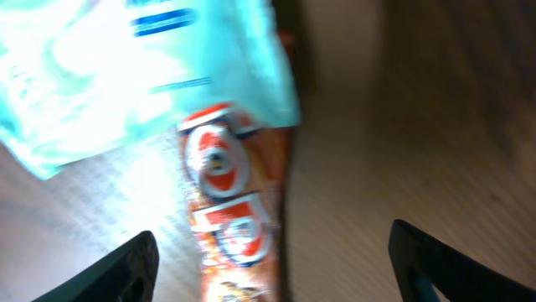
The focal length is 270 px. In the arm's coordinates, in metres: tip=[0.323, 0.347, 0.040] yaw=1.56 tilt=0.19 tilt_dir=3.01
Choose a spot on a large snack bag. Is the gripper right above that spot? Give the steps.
Large snack bag: at (233, 150)
Spot straight below the gripper: (264, 212)
Gap right in the image ≈ -0.013 m
Gap up in the image ≈ 0.028 m
Image right, in the arm's axes = (cos(yaw), sin(yaw)) = (cos(1.56), sin(1.56)) = (0.011, 1.000)
Image up, in the arm's axes = (-sin(yaw), cos(yaw)) = (-1.000, 0.011)
Move = gap right × image right + gap up × image up = -0.013 × (0.011, 1.000) + 0.028 × (-1.000, 0.011) = (-0.028, -0.013) m
Goal = tip + move = (0.323, 0.347) + (-0.028, -0.013) = (0.295, 0.334) m
Length of the move = √((-0.028)² + (-0.013)²) = 0.031 m
Lined up (within 0.02 m)? 0.031 ≥ 0.02, so no
